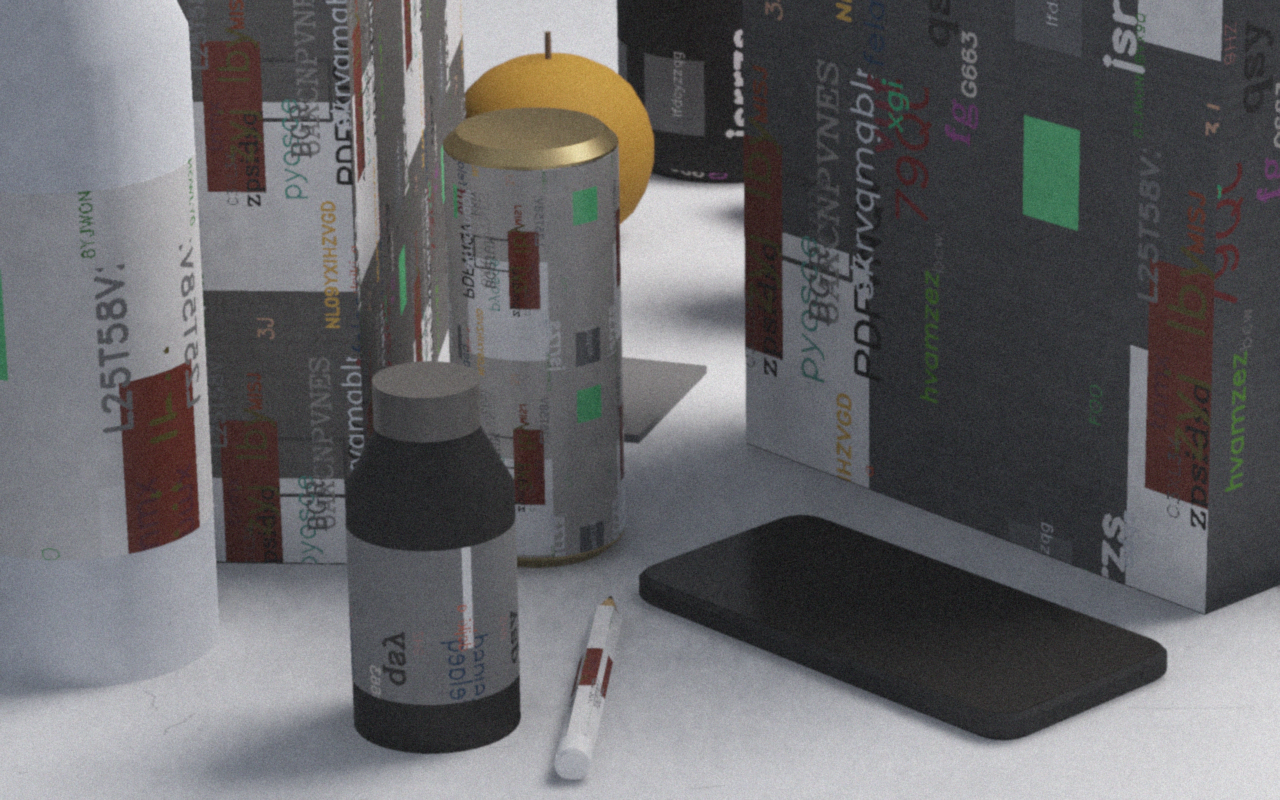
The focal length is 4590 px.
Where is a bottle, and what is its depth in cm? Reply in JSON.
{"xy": [432, 568], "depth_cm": 126.3}
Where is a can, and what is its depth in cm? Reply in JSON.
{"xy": [542, 317], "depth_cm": 137.9}
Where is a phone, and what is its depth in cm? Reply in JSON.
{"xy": [905, 626], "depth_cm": 134.2}
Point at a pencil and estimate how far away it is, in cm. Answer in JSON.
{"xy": [588, 693], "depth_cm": 129.7}
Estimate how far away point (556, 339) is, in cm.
138.2
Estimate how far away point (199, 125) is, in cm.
136.9
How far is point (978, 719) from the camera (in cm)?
128.4
